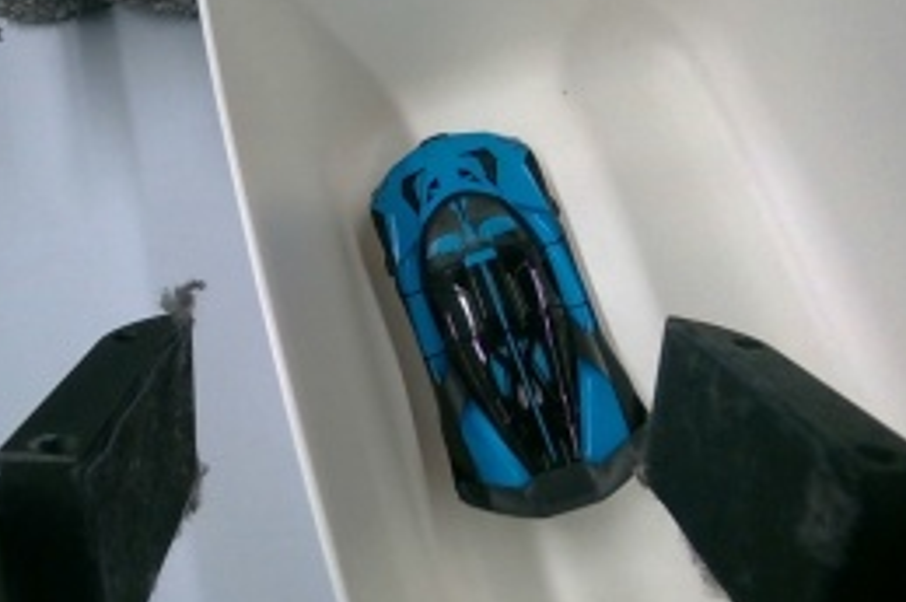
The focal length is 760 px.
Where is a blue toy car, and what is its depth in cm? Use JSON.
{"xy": [498, 316], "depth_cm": 26.4}
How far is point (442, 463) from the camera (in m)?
0.29
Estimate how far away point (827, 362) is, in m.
0.27
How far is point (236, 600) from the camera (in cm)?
29.0
